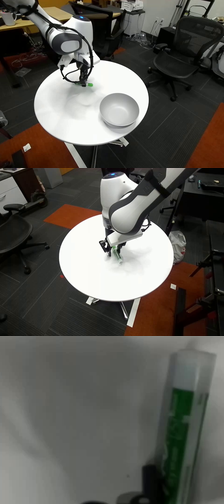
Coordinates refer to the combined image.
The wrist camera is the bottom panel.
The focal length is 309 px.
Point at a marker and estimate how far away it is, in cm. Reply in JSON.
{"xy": [183, 437], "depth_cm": 13.7}
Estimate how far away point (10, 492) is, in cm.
15.9
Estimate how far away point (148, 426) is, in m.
0.150
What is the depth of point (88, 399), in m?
0.146
